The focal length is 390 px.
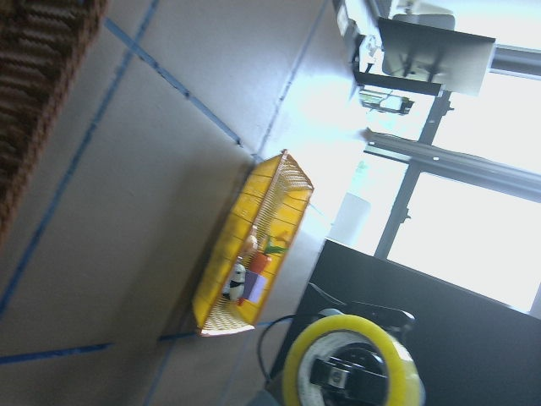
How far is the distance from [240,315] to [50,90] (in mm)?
740

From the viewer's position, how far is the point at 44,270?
461 millimetres

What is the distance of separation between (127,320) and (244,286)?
1.003 feet

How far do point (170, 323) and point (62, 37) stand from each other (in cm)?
55.2

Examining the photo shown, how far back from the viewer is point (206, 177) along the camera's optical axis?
0.696 meters

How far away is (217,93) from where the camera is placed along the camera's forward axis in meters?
0.648

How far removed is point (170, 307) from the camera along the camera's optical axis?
731mm

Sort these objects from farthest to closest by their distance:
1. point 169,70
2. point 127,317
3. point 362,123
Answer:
point 362,123
point 127,317
point 169,70

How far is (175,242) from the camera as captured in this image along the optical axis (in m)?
0.677

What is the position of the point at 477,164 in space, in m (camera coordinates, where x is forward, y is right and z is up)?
(1.402, 0.736, 0.146)

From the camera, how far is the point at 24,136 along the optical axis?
33.3 centimetres

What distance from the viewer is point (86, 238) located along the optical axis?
1.643 ft

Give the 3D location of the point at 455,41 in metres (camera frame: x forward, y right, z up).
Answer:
(1.155, 0.543, 0.484)

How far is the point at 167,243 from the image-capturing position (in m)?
0.657

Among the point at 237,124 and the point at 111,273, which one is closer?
the point at 111,273

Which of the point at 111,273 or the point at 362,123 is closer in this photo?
the point at 111,273

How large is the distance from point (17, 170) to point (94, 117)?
0.468ft

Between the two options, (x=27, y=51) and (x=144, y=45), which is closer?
(x=27, y=51)

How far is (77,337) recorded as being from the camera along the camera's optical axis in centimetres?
54.3

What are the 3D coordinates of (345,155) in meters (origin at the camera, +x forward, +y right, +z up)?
(1.428, 0.270, 0.182)

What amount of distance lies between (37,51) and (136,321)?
1.485ft

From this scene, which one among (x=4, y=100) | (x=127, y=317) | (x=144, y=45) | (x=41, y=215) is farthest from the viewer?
(x=127, y=317)

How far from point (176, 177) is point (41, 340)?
286 millimetres
